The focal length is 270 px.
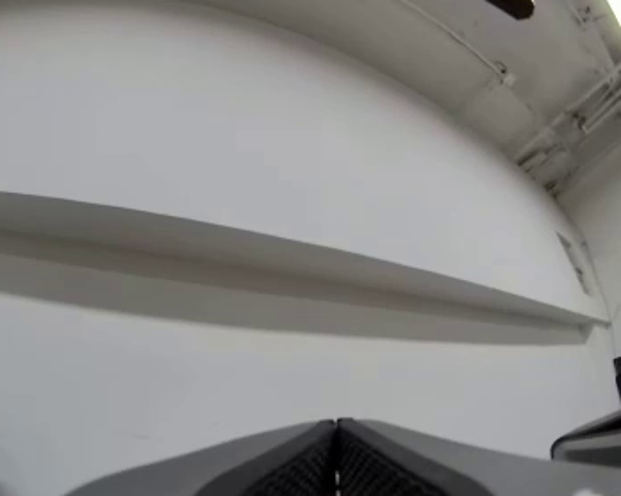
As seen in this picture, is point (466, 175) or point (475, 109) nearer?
point (466, 175)

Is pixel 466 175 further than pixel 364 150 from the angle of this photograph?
Yes

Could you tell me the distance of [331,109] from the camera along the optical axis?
1.005m

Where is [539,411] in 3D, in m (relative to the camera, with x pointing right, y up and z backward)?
(1.057, -0.713, -0.844)

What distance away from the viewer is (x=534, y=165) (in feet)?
7.003

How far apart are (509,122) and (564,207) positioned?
1.376m

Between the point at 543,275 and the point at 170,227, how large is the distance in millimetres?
1612

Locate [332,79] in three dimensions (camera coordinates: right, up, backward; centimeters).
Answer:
(9.8, 81.0, -121.0)

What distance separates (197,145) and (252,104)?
0.960 ft

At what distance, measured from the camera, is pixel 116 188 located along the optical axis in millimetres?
483

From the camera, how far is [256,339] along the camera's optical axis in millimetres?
595

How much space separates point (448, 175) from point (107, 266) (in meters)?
1.303

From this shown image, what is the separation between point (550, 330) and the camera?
4.023 feet

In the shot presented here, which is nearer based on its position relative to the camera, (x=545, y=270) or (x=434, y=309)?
(x=434, y=309)

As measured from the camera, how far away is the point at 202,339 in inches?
21.61

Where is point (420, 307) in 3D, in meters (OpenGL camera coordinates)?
(0.375, -0.198, -0.856)

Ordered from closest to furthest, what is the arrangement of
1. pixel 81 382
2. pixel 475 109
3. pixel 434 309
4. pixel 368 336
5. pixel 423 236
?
pixel 81 382 → pixel 368 336 → pixel 423 236 → pixel 434 309 → pixel 475 109

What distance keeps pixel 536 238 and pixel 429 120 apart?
3.168 feet

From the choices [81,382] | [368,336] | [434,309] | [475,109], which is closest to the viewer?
[81,382]

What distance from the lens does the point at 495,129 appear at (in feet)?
6.389

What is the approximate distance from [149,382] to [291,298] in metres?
0.389

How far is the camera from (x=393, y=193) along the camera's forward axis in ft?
2.778

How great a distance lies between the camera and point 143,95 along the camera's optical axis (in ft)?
2.193
